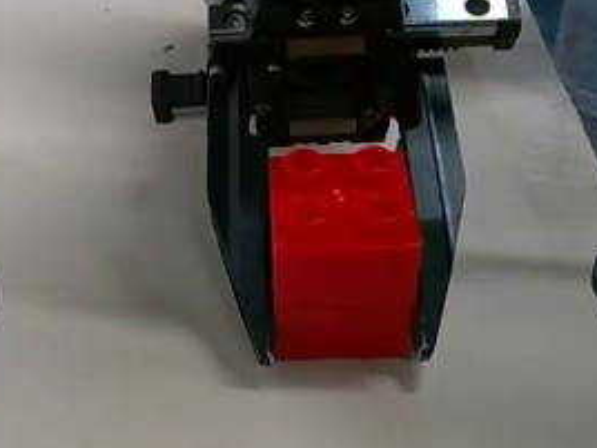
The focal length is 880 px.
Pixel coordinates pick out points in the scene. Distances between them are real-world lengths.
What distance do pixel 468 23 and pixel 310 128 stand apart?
0.153ft

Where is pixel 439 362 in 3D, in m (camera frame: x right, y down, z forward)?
(0.033, 0.032, 0.209)

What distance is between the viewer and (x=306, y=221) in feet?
0.631

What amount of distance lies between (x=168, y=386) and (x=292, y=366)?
29 mm

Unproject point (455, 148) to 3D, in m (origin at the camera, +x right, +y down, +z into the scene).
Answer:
(0.037, -0.018, 0.215)

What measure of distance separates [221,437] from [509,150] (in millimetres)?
150

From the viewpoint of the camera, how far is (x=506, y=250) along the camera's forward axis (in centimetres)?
24.6

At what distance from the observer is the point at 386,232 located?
0.625 feet

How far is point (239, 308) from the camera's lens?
0.210 m

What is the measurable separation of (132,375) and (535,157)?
6.04 inches

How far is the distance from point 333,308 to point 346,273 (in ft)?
0.036

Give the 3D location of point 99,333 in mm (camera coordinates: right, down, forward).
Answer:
(-49, 27, 211)

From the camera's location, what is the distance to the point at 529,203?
0.265 meters

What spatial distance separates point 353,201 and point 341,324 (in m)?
0.028

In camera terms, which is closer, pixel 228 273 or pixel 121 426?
pixel 121 426

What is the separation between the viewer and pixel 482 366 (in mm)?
209

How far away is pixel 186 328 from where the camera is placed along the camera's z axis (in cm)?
21.4

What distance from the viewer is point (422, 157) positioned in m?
0.211

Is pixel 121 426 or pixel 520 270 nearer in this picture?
pixel 121 426

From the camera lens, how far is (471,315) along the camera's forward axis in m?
0.223
